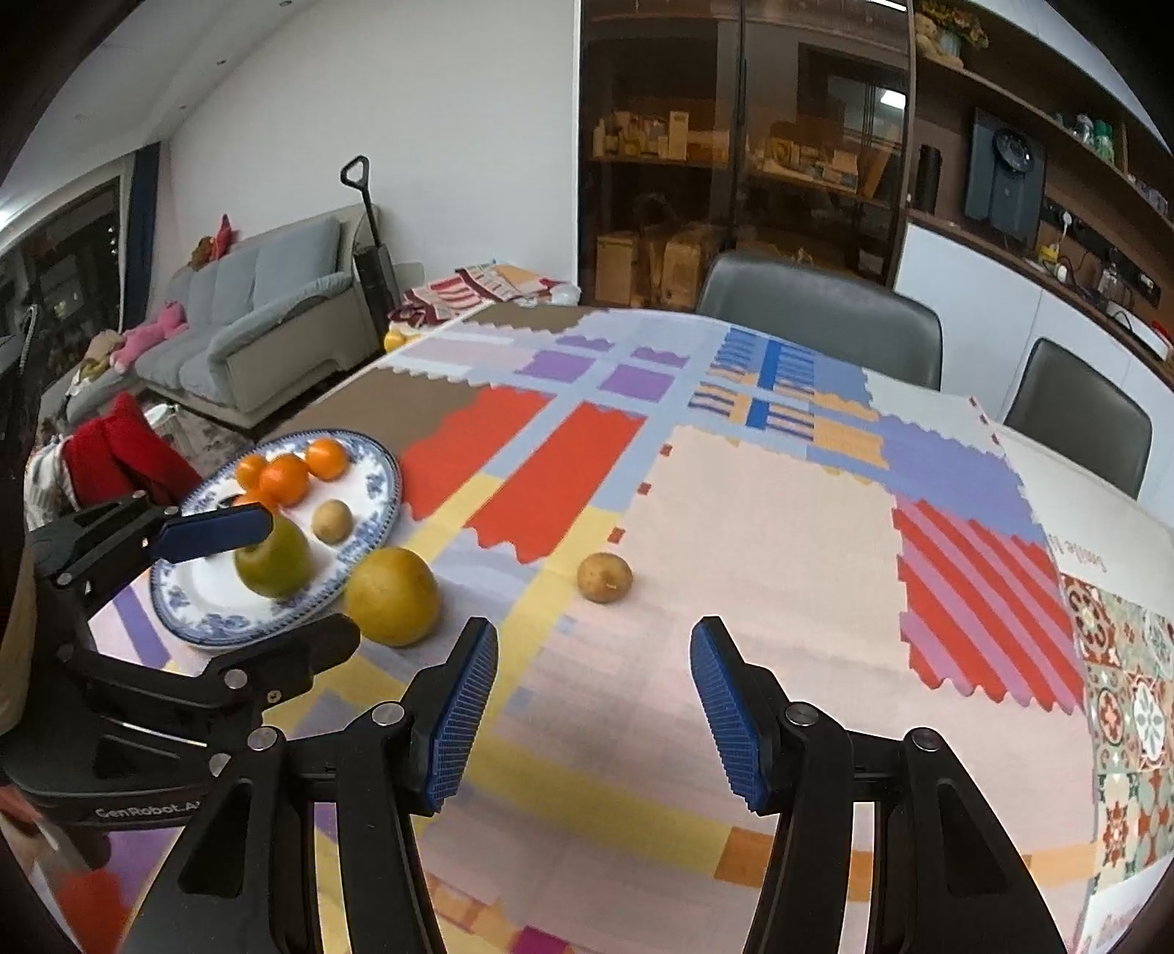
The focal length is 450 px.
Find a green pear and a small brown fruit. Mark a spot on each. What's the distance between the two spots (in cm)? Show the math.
Green pear: at (274, 562), depth: about 19.6 cm
Small brown fruit: at (604, 577), depth: about 22.0 cm
Offset in the image plane: about 17.5 cm
Depth offset = 22.0 - 19.6 = 2.4 cm
Straight-line distance = sqrt(offset in the image plane^2 + depth offset^2) = sqrt(17.5^2 + 2.4^2) = 17.7 cm
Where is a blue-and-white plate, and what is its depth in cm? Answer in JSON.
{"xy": [375, 470], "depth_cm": 29.9}
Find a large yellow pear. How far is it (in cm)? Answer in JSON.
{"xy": [393, 596], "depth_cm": 18.5}
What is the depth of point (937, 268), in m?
0.67
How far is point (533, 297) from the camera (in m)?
1.29
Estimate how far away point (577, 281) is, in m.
1.18
